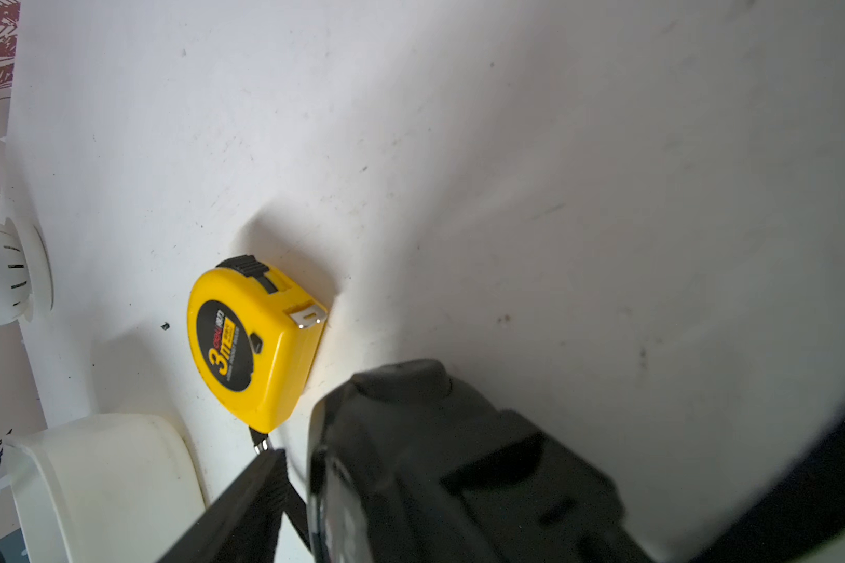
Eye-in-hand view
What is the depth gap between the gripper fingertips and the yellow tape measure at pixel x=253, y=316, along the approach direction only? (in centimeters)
~4.0 cm
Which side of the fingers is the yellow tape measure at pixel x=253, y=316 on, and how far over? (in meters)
left: 0.053 m
